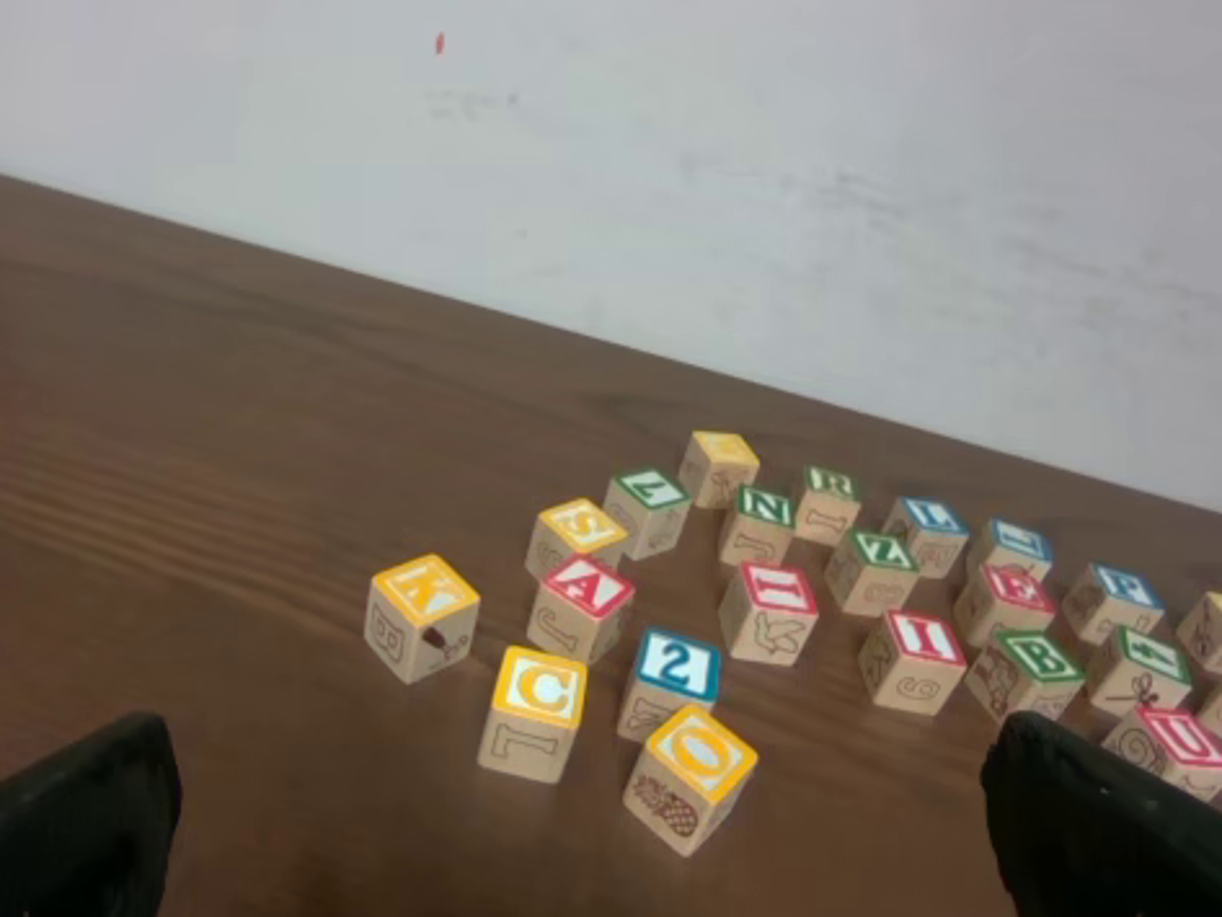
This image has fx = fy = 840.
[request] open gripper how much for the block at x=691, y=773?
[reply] 3.2 cm
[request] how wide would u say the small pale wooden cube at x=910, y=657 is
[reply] 4.2 cm
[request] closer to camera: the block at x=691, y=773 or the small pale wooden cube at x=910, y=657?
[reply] The block
